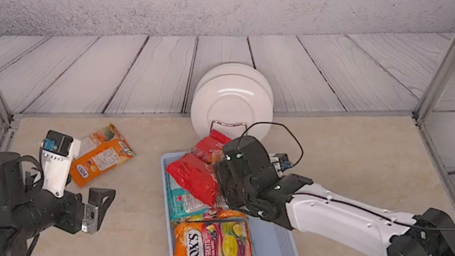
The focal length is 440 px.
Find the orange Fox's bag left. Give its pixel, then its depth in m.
(205, 251), 0.895 m
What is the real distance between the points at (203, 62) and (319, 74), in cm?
31.0
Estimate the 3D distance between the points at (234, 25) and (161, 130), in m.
0.339
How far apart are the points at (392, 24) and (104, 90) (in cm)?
74.9
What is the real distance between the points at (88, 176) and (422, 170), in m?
0.845
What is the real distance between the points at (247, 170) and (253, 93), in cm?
38.7
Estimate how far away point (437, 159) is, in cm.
119.7
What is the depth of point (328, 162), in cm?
113.4
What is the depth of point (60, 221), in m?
0.655
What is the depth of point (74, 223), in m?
0.652
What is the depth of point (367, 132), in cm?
119.6
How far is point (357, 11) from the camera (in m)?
1.031
